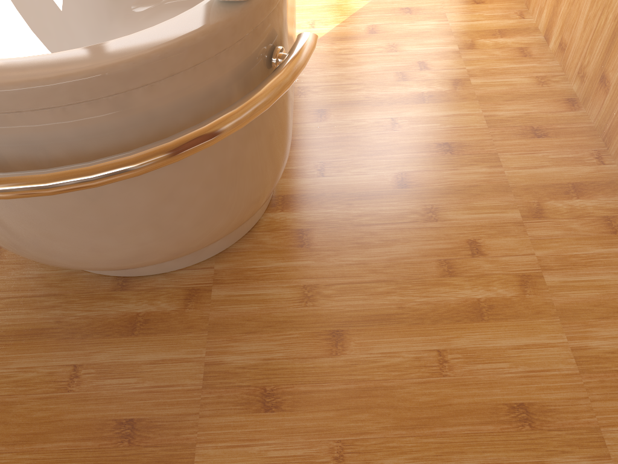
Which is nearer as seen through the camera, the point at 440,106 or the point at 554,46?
the point at 440,106

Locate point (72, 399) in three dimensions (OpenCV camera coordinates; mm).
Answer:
(-521, 368, 1176)

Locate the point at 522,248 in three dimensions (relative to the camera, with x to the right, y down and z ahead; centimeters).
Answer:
(56, 4, 140)

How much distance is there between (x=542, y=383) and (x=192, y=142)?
90 cm

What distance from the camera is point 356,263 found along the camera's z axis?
4.55 ft

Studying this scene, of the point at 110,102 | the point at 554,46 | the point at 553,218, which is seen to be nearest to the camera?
the point at 110,102

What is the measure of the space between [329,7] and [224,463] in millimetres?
1820

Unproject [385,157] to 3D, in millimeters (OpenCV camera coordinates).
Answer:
(235, -228, 1636)

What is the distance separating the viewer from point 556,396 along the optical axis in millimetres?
1146

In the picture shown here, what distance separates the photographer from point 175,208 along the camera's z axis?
1.04 m

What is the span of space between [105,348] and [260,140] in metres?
0.62

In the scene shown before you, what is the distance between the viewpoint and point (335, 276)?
136 cm

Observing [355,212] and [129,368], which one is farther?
[355,212]

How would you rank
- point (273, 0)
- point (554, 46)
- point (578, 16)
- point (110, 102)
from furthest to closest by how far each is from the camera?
1. point (554, 46)
2. point (578, 16)
3. point (273, 0)
4. point (110, 102)

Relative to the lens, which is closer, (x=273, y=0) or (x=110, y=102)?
(x=110, y=102)

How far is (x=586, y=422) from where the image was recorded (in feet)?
3.64

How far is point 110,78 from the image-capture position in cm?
78

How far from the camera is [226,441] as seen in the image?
3.64ft

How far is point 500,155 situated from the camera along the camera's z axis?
5.33 ft

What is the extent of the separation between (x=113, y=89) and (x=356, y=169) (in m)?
0.92

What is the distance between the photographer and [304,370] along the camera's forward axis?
3.95ft

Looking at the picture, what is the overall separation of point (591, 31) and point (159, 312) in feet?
5.11

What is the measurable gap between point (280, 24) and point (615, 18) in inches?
44.1
